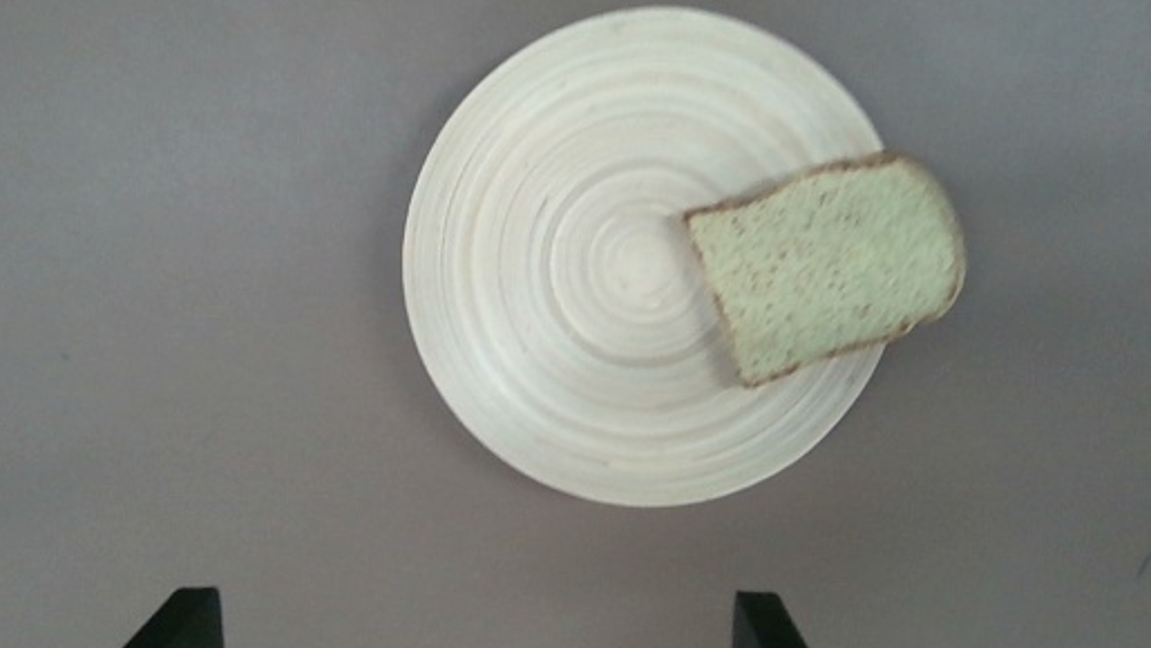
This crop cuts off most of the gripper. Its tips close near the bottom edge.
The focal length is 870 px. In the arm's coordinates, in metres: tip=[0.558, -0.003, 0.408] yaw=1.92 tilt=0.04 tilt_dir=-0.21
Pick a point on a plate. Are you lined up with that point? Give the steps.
Plate: at (571, 309)
Spot straight below the gripper: (530, 336)
Error right in the picture ≈ 0.026 m
Error up in the picture ≈ 0.016 m
Picture right, in the arm's axes = (cos(yaw), sin(yaw)) = (cos(1.92), sin(1.92)) = (-0.342, 0.940)
Picture up, in the arm's axes = (-sin(yaw), cos(yaw)) = (-0.940, -0.342)
Move = error right · picture right + error up · picture up = 0.026 · (-0.342, 0.940) + 0.016 · (-0.940, -0.342) = (-0.024, 0.019) m
Target = tip + move = (0.558, -0.003) + (-0.024, 0.019) = (0.534, 0.016) m
Length of the move = √((-0.024)² + 0.019²) = 0.031 m
Lined up (within 0.02 m)? 0.031 ≥ 0.02, so no
